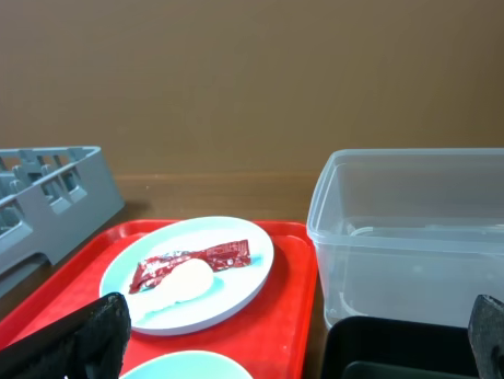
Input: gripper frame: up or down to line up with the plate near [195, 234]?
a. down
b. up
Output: a
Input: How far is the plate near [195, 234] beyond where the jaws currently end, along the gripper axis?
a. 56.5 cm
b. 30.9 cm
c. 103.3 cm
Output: b
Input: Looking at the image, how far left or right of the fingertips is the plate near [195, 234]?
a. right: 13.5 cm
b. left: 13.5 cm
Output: b
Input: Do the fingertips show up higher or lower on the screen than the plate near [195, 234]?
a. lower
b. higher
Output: a
